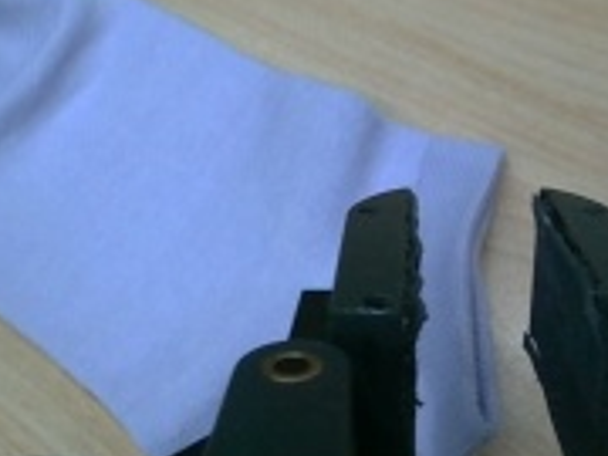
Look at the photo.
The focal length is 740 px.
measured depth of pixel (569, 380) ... 8.6cm.
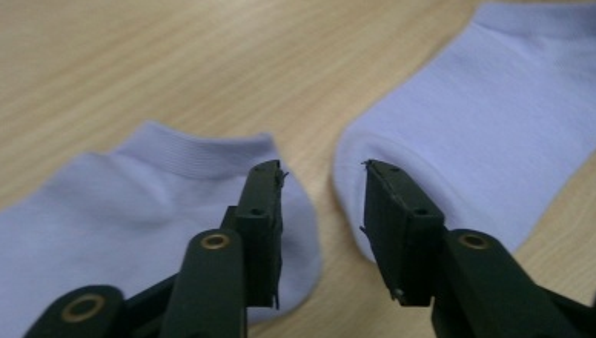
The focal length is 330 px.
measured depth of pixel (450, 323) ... 6.8cm.
